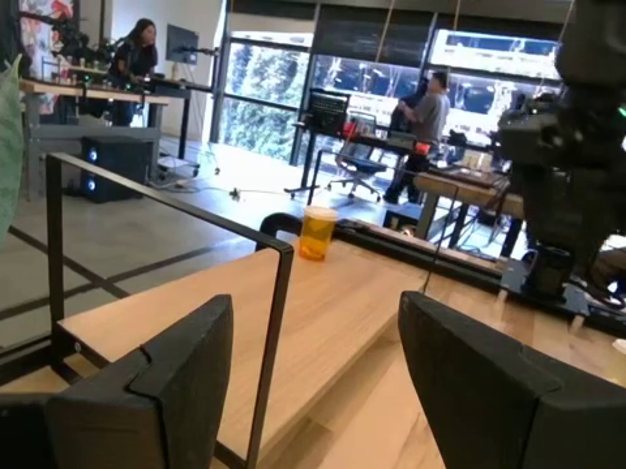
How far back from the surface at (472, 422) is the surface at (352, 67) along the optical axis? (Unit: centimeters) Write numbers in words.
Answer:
three hundred ninety-nine centimetres
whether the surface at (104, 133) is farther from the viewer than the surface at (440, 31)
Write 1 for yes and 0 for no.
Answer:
0
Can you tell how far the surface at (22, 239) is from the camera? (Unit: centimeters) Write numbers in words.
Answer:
two hundred thirty-five centimetres
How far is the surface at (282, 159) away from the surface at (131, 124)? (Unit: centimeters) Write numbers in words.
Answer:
one hundred seventy-one centimetres
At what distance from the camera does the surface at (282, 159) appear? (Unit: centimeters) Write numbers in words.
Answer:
four hundred forty-nine centimetres
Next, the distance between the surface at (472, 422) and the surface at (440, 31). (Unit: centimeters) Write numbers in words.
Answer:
four hundred thirty-one centimetres
